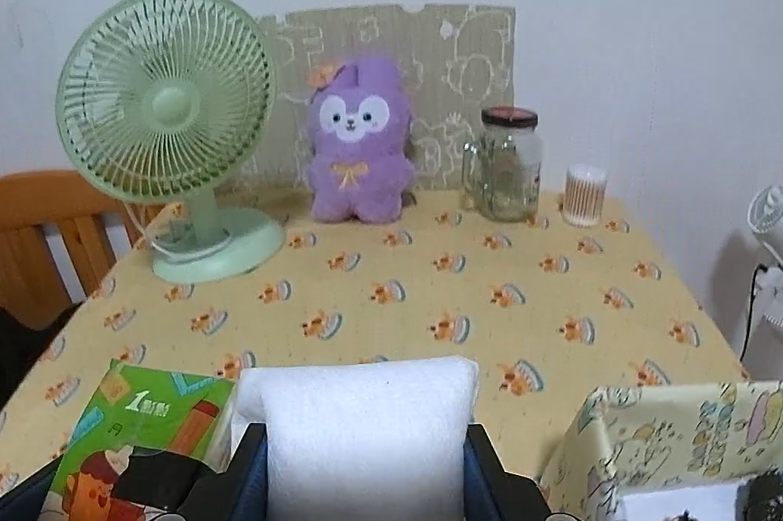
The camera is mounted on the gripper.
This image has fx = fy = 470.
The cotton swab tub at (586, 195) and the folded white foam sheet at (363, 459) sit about 0.547 meters from each other.
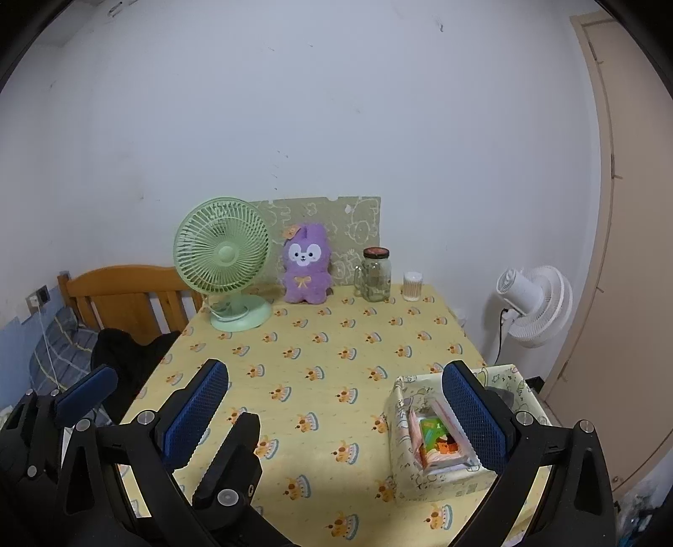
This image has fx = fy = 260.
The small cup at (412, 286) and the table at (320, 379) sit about 0.384 meters from each other.
